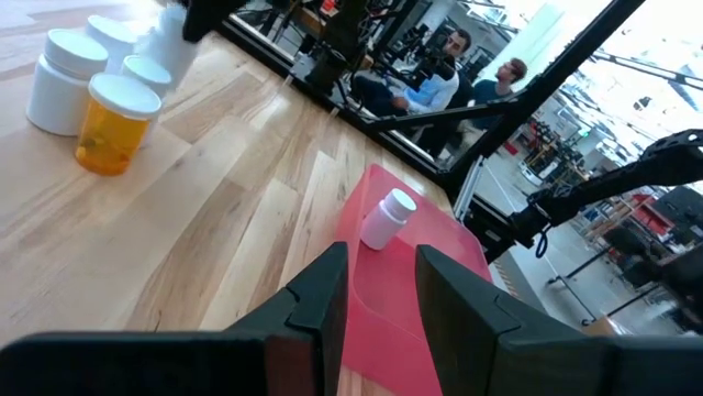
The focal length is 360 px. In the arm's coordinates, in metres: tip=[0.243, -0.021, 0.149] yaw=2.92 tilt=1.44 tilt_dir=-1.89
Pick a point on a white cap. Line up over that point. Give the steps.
White cap: at (127, 98)
Spot straight below the gripper: below the picture
Error right in the picture: about -0.150 m
Error up in the picture: about 0.172 m
Picture right, in the arm's axes = (cos(yaw), sin(yaw)) = (cos(2.92), sin(2.92)) = (-0.976, 0.220)
Picture up, in the arm's axes = (-sin(yaw), cos(yaw)) = (-0.220, -0.976)
Move = error right * picture right + error up * picture up = -0.150 * (-0.976, 0.220) + 0.172 * (-0.220, -0.976) = (0.109, -0.201) m
New position = tip + move = (0.243, -0.021) + (0.109, -0.201) = (0.352, -0.222) m
Distance to move = sqrt(0.109^2 + (-0.201)^2) = 0.229 m
Lined up already (within 0.02 m)? 0.229 >= 0.02, so no
